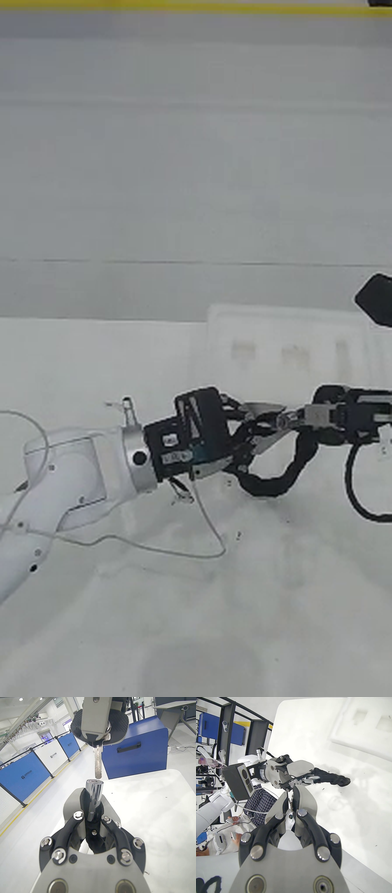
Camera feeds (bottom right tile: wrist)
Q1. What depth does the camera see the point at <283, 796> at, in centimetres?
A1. Looks like 11.5 cm.

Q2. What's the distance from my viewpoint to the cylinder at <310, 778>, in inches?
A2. It's 6.4 in away.

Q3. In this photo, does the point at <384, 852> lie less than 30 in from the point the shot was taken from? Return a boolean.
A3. true

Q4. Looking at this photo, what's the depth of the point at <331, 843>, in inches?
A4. About 2.7 in.

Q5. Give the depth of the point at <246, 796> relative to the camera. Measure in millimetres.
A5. Looks like 170 mm.

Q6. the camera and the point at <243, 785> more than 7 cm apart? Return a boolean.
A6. true

